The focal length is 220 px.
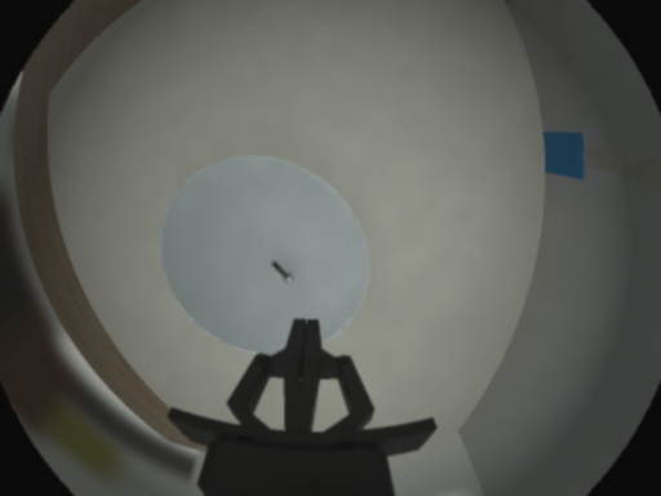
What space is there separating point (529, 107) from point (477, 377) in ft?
1.663

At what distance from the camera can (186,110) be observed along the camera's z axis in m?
0.163

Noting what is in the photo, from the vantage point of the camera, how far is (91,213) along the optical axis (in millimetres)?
187

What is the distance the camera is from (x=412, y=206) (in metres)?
0.212

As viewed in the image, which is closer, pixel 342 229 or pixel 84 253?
pixel 342 229

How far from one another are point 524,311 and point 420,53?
0.578m

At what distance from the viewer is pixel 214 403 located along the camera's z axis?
336mm

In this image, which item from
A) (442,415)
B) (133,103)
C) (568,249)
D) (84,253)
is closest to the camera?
(133,103)

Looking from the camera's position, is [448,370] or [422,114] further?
[448,370]

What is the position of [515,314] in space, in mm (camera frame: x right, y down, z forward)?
(333, 120, 287)

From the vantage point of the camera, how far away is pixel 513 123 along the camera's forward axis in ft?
0.581

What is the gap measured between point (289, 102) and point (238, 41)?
9.8 cm

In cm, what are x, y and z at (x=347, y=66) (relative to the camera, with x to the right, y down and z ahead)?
(1.6, -17.2, 16.0)

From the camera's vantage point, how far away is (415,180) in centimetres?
20.3

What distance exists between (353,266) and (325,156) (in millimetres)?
103

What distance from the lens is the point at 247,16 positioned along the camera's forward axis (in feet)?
0.418

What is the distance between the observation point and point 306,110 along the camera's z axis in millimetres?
175

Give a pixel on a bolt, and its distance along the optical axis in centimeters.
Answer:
[283,273], 21.9 centimeters

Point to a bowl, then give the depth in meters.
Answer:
[254, 231], 0.210 meters
